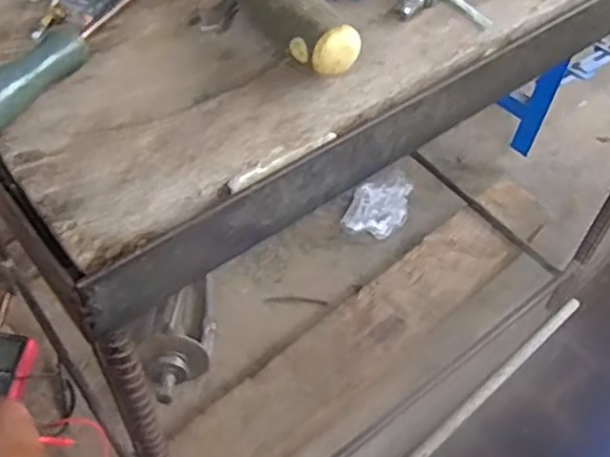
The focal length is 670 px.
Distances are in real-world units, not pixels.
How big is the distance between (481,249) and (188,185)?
2.513 ft

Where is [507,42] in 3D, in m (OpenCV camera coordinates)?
(0.109, -0.100, 0.357)

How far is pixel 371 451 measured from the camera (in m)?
0.868

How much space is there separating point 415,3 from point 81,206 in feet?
0.696

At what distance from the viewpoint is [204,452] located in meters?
0.780

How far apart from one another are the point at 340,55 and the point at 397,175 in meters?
0.793

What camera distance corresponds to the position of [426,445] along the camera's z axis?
104.1 cm

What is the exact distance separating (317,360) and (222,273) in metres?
0.238

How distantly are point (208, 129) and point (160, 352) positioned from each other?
1.927ft

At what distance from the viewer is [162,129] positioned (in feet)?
1.012

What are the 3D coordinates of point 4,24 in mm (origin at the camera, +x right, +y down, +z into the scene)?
(-169, -115, 372)

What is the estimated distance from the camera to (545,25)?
368 mm

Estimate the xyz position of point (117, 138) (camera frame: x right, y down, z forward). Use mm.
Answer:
(-86, -42, 303)

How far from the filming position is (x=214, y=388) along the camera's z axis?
898mm

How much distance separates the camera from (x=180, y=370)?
85.7 cm

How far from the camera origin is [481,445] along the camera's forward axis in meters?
1.043

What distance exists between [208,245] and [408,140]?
0.121 m

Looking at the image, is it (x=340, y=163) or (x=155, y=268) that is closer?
(x=155, y=268)

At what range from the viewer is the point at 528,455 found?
1.017 m
